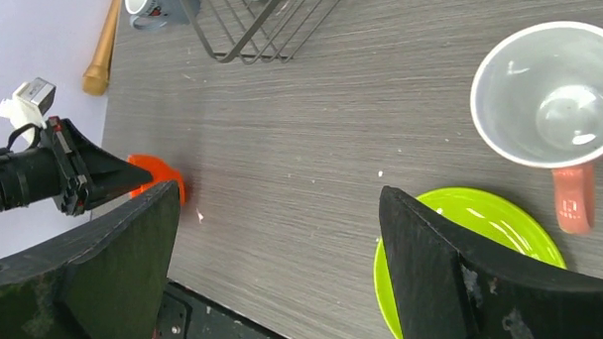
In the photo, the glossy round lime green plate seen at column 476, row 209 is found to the right of the gripper.
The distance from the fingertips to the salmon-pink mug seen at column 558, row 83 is 0.26 metres.
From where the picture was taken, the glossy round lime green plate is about 0.34 metres away.
